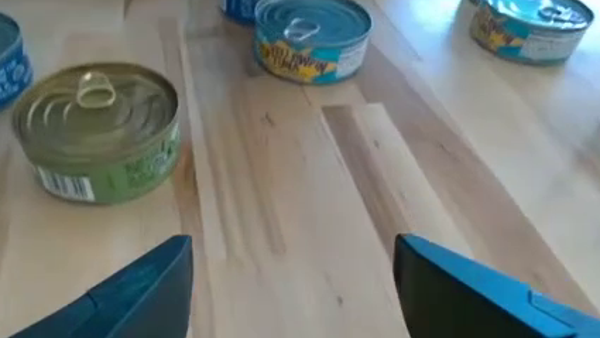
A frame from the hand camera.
<question>Quick check: how far is the spot at [226, 6] from the spot at [54, 40]? (Unit: mm)</question>
<answer>141 millimetres</answer>
<question>So how far away from us is the spot at [147, 307] in this picture? (Unit: mm)</question>
<answer>71 millimetres</answer>
<question>Okay, how far behind the spot at [147, 210] does the spot at [226, 6] sit? (Unit: mm)</question>
<answer>157 millimetres</answer>
<question>Is distance camera to the spot at [588, 88] smaller than 300 millimetres? Write 1 for yes and 0 for no.</question>
<answer>0</answer>
<question>How far off is the spot at [54, 40] from whoever took this picture? (Unit: mm)</question>
<answer>336 millimetres</answer>
<question>i need the depth for the spot at [277, 300]
(Unit: mm)</question>
<answer>204 millimetres</answer>
<question>Work out how far the spot at [277, 300] is from the spot at [147, 210]. (Unit: mm)</question>
<answer>82 millimetres</answer>
